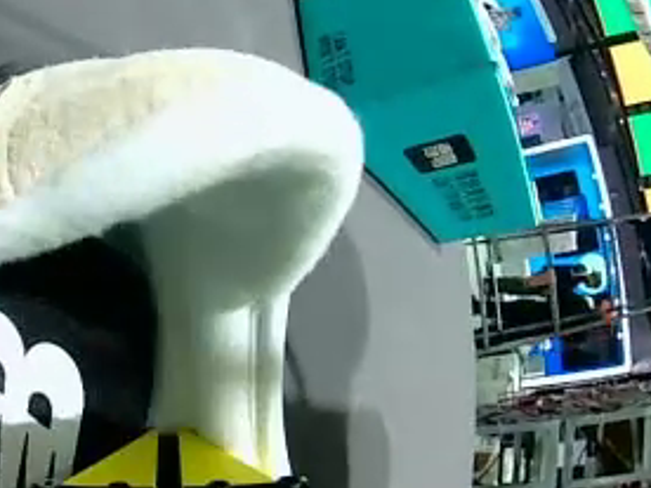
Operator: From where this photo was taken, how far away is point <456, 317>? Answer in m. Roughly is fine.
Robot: 0.72 m
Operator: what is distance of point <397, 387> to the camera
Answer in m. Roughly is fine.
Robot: 0.43 m
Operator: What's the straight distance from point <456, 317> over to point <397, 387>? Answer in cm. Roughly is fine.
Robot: 31 cm
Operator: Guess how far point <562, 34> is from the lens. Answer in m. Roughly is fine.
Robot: 6.50 m
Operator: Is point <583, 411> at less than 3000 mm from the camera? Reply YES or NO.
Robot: YES
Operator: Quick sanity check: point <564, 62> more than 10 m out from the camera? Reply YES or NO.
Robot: NO
